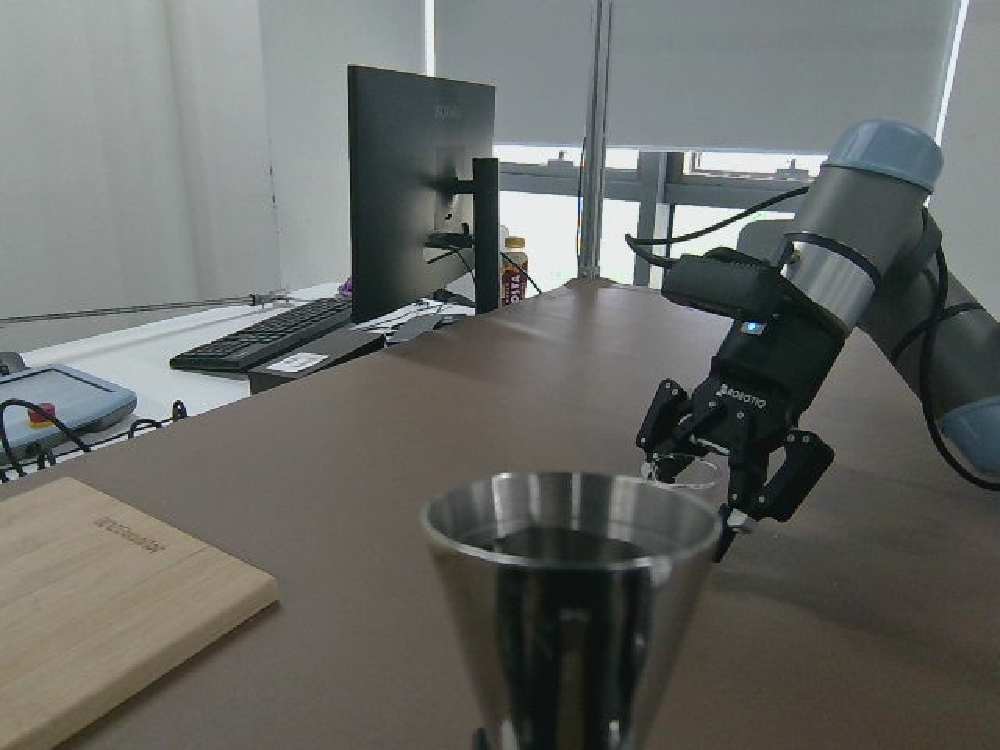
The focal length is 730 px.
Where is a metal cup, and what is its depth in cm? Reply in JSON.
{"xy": [571, 574], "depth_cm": 10.6}
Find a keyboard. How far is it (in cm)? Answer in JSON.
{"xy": [238, 352], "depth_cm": 116.5}
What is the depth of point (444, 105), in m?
1.099
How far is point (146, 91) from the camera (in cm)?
229.6
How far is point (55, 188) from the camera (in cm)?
240.4
